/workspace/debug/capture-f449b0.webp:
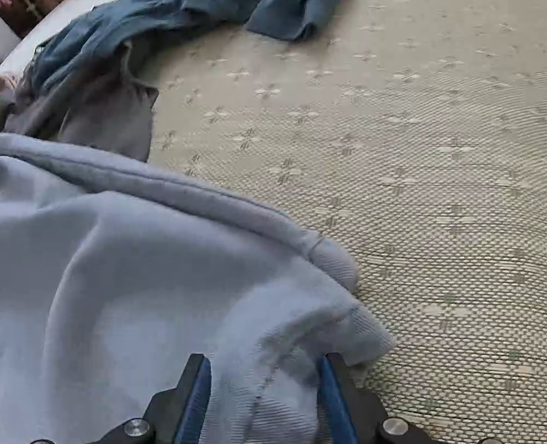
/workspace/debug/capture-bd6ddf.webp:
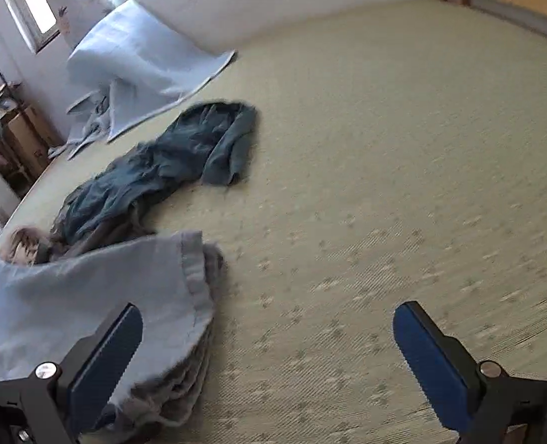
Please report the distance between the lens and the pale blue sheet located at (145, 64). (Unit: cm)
92.2 centimetres
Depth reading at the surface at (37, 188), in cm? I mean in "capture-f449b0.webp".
18.1 centimetres
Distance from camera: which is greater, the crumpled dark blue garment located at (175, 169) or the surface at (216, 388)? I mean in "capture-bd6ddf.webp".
The crumpled dark blue garment located at (175, 169)
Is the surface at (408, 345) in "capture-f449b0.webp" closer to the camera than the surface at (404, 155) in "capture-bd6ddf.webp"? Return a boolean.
True
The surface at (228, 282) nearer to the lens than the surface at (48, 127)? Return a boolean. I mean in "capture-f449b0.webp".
True
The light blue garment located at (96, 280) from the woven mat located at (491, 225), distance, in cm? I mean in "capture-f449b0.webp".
20.7 centimetres
